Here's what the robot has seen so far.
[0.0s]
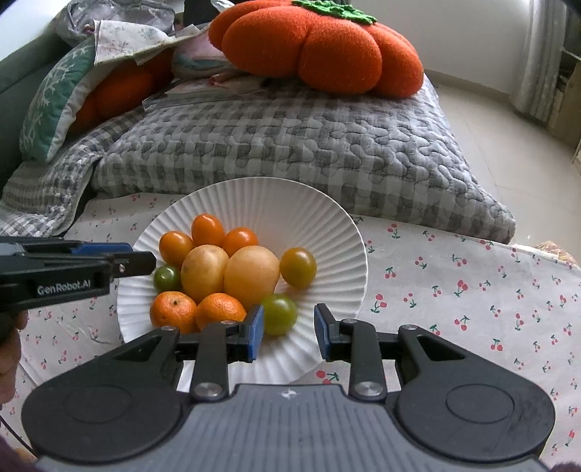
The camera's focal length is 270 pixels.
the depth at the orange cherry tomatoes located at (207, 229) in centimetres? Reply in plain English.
Roughly 23.0 centimeters.

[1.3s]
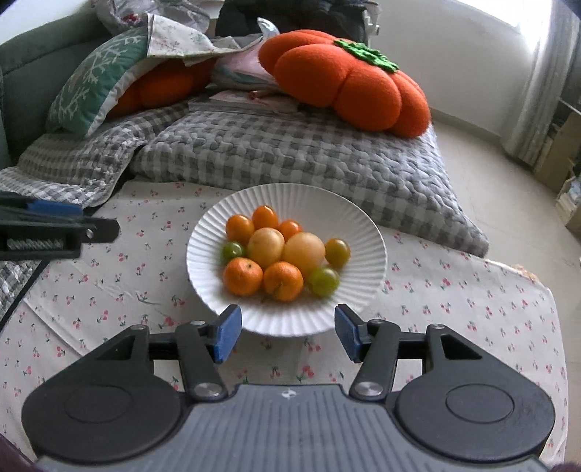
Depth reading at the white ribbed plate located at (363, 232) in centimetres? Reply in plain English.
The camera is 31.0 centimeters from the white ribbed plate located at (363, 232).

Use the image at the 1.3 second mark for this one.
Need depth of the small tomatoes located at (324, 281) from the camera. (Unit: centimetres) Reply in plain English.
25.4 centimeters or so.

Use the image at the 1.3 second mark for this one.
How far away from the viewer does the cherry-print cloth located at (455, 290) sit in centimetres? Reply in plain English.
I'd say 30.4 centimeters.

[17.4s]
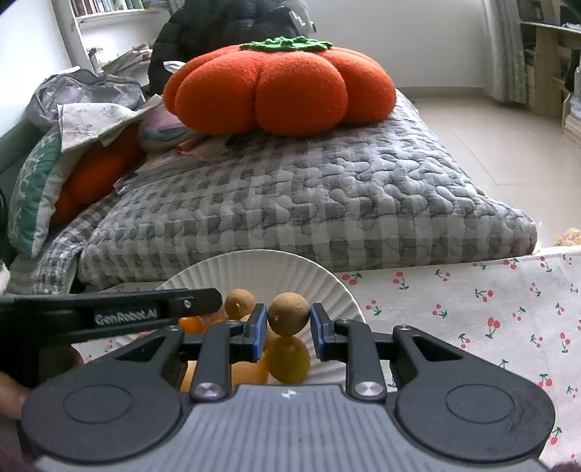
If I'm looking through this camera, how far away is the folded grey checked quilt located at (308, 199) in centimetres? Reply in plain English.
24.9 centimeters.

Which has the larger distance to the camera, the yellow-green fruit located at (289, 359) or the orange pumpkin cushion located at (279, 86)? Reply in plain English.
It would be the orange pumpkin cushion.

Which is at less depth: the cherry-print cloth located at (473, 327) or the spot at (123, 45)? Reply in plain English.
Closer: the cherry-print cloth located at (473, 327)

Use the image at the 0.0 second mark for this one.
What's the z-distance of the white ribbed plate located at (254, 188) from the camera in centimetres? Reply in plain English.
Around 27.5 centimeters.

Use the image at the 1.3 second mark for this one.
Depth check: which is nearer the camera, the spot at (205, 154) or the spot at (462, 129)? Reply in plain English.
That's the spot at (205, 154).

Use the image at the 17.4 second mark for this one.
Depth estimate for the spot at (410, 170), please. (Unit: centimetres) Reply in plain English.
Approximately 23.7 centimeters.

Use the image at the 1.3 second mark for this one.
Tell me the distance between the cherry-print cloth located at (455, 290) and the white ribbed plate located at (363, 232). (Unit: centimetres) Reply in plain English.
Roughly 15.1 centimeters.

